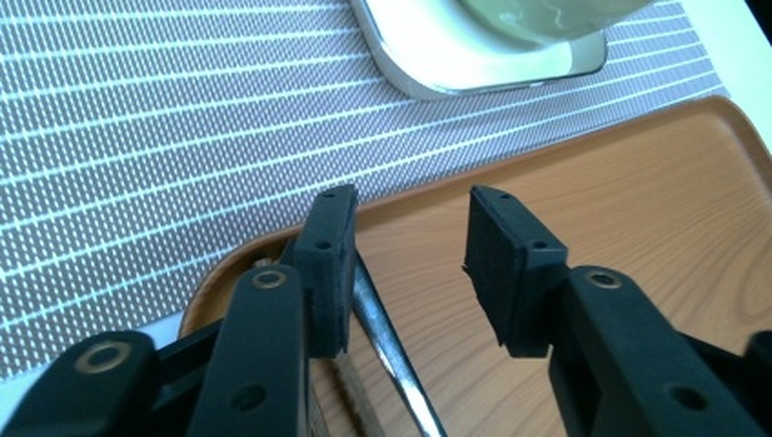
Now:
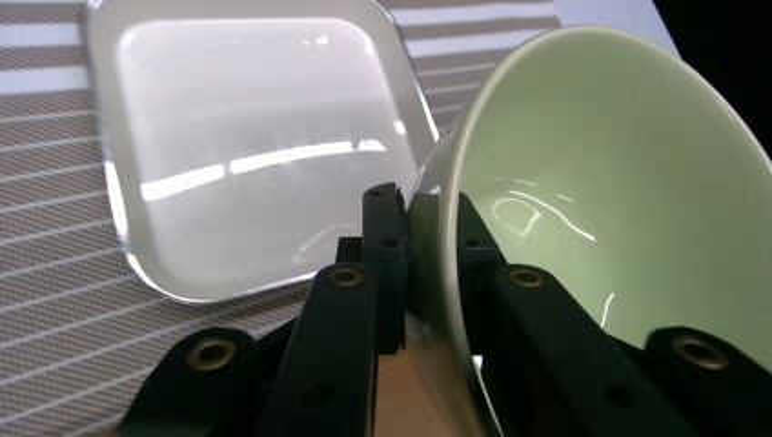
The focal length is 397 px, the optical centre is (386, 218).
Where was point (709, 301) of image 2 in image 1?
out of view
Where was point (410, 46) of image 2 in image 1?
out of view
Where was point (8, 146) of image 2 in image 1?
out of view
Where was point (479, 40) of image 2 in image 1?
out of view
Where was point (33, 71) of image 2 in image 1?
out of view
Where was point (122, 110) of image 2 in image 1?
out of view
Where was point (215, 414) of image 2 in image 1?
on the gripper
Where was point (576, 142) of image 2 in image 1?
out of view
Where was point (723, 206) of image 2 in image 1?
out of view
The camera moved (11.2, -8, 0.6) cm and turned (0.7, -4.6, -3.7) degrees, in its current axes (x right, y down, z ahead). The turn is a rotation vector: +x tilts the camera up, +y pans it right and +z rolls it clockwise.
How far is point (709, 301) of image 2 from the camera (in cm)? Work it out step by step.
In image 1: out of view, so can't triangulate
Estimated depth ≈ 11.3 cm
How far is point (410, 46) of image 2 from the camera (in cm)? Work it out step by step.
In image 1: out of view, so can't triangulate
Estimated depth ≈ 24.0 cm
